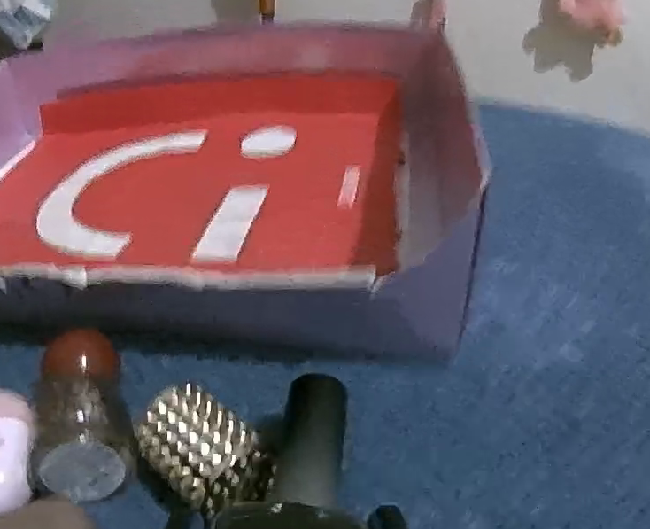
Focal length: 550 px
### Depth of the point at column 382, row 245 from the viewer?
23 cm

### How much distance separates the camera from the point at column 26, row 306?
17 cm

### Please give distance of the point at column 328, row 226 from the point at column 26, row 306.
13 cm

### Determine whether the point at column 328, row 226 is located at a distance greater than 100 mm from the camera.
yes

